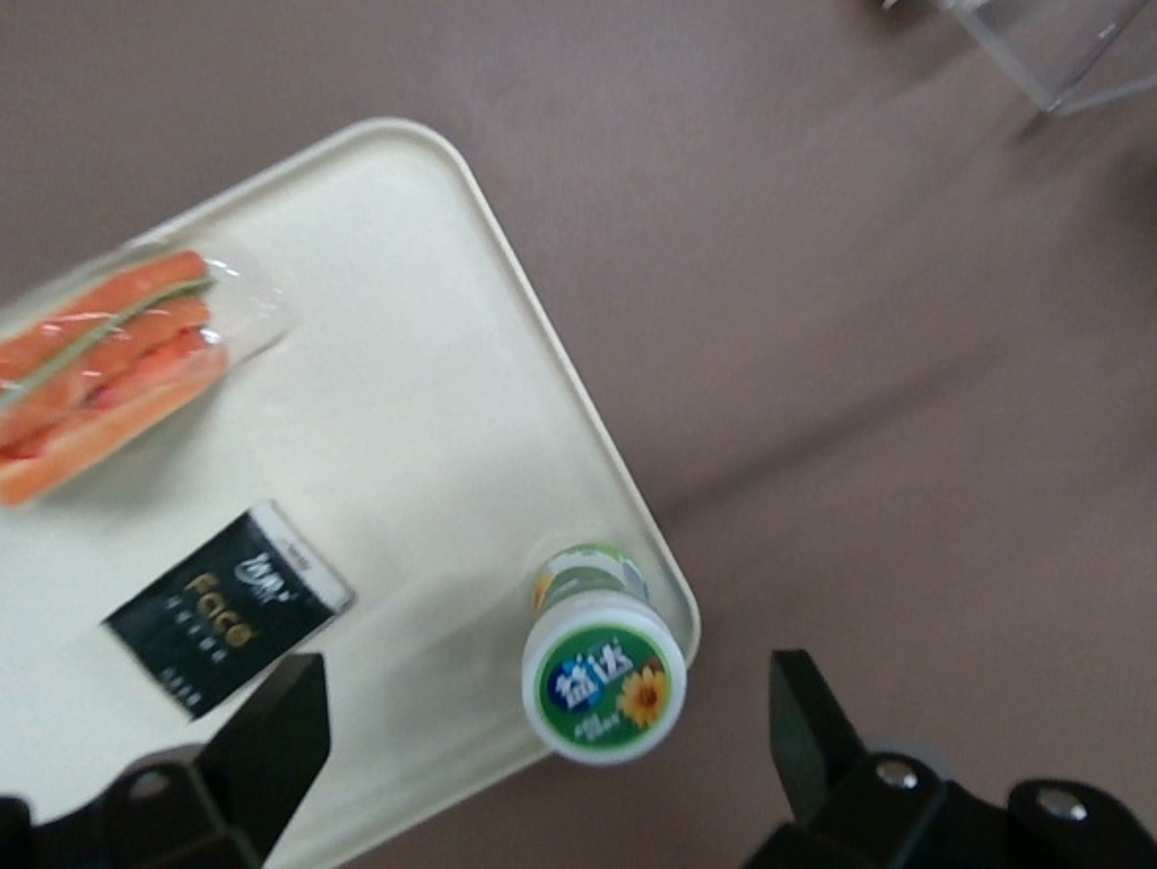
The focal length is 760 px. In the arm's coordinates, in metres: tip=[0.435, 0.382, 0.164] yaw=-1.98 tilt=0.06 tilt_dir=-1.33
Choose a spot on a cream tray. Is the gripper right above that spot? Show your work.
Cream tray: at (418, 458)
Spot straight below the gripper: (562, 490)
Offset right in the picture ≈ -0.060 m
Offset up in the picture ≈ 0.015 m
Picture right, in the arm's axes = (cos(yaw), sin(yaw)) = (cos(-1.98), sin(-1.98)) = (-0.398, -0.917)
Picture up, in the arm's axes = (-sin(yaw), cos(yaw)) = (0.917, -0.398)
Move = offset right × picture right + offset up × picture up = -0.060 × (-0.398, -0.917) + 0.015 × (0.917, -0.398) = (0.038, 0.049) m
New position = tip + move = (0.435, 0.382) + (0.038, 0.049) = (0.473, 0.431) m
Length of the move = √(0.038² + 0.049²) = 0.062 m
Lined up (within 0.02 m)? 0.062 ≥ 0.02, so no
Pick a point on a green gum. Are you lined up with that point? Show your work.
Green gum: at (603, 677)
Spot straight below the gripper: (562, 490)
Offset right in the picture ≈ 0.011 m
Offset up in the picture ≈ -0.031 m
Picture right, in the arm's axes = (cos(yaw), sin(yaw)) = (cos(-1.98), sin(-1.98)) = (-0.398, -0.917)
Picture up, in the arm's axes = (-sin(yaw), cos(yaw)) = (0.917, -0.398)
Move = offset right × picture right + offset up × picture up = 0.011 × (-0.398, -0.917) + (-0.031) × (0.917, -0.398) = (-0.033, 0.002) m
New position = tip + move = (0.435, 0.382) + (-0.033, 0.002) = (0.402, 0.384) m
Length of the move = √((-0.033)² + 0.002²) = 0.033 m
Lined up (within 0.02 m)? 0.033 ≥ 0.02, so no
